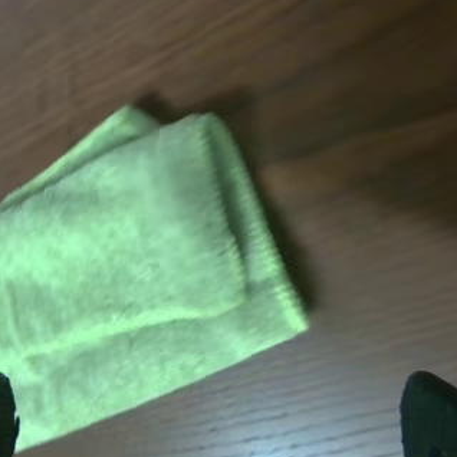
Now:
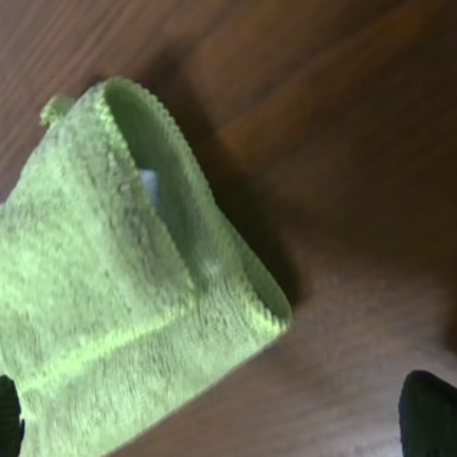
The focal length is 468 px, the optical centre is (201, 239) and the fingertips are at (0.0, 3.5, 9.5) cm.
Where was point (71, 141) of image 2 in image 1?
[168, 158]
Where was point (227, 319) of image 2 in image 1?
[269, 317]
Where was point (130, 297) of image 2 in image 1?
[178, 288]
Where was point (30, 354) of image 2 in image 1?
[48, 322]
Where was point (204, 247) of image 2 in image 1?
[251, 259]
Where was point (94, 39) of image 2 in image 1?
[157, 60]
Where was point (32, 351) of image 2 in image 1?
[51, 320]
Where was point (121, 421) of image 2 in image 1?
[145, 388]
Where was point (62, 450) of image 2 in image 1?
[73, 409]
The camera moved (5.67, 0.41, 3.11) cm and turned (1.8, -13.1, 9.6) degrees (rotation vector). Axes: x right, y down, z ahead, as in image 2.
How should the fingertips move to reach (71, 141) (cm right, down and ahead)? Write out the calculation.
Match in image 1: (168, 158)
Lens distortion: small
Corrected for the turn = (168, 158) rotated by (-1.8, 13.1, -9.6) degrees = (263, 170)
Disparity in x = 263 - 71 = 192 px
Pixels from centre = 263 - 201 = 62 px
Depth = (focal length * move right - pixels from centre * move ahead) / disparity = (468 * 5.67 - 62 * 3.11) / 192 = (2653.56 - 192.82) / 192 = 2460.74 / 192 = 12.8 cm
Right of the camera = (x - centre x) * depth / focal length = (71 - 201) * 12.8 / 468 = -3.6 cm
Down from the camera = (y - centre y) * depth / focal length = (141 - 239) * 12.8 / 468 = -2.7 cm
From the fingertips = (right, down, depth) - fingertips = (-3.6, -2.7, 12.8) - (0.0, 3.5, 9.5) = (-3.6, -6.2, 3.3) cm
Would closing now pinch that exact spot? no
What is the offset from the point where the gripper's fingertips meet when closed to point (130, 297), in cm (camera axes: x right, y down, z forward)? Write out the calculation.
Match in image 1: (178, 288)
Lens distortion: small
Corrected for the turn = (178, 288) rotated by (-1.8, 13.1, -9.6) degrees = (296, 298)
Disparity in x = 296 - 130 = 166 px
Pixels from centre = 296 - 201 = 95 px
Depth = (focal length * move right - pixels from centre * move ahead) / disparity = (468 * 5.67 - 95 * 3.11) / 166 = (2653.56 - 295.45) / 166 = 2358.11 / 166 = 14.2 cm
Right of the camera = (x - centre x) * depth / focal length = (130 - 201) * 14.2 / 468 = -2.2 cm
Down from the camera = (y - centre y) * depth / focal length = (297 - 239) * 14.2 / 468 = 1.8 cm
From the fingertips = (right, down, depth) - fingertips = (-2.2, 1.8, 14.2) - (0.0, 3.5, 9.5) = (-2.2, -1.7, 4.7) cm
Would closing now pinch that exact spot? no
